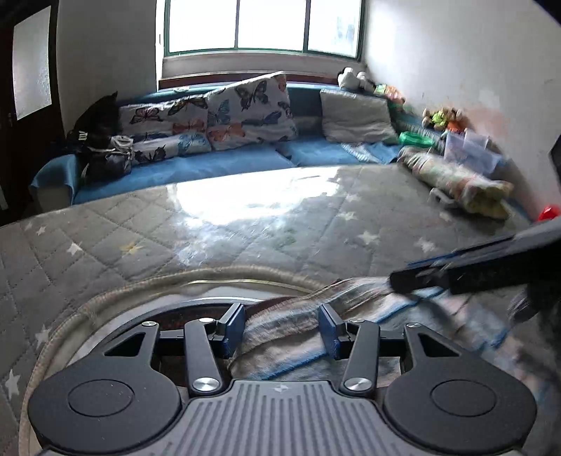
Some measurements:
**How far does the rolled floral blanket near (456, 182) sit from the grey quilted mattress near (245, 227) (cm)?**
32.4 centimetres

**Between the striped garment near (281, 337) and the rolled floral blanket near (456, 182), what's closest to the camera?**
the striped garment

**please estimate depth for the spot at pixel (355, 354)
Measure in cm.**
7.8 centimetres

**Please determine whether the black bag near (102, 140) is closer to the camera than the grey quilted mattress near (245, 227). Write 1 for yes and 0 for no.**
0

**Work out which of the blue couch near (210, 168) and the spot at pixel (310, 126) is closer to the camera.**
the blue couch near (210, 168)

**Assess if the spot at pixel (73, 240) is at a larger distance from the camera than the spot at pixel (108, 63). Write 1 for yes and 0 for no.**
0

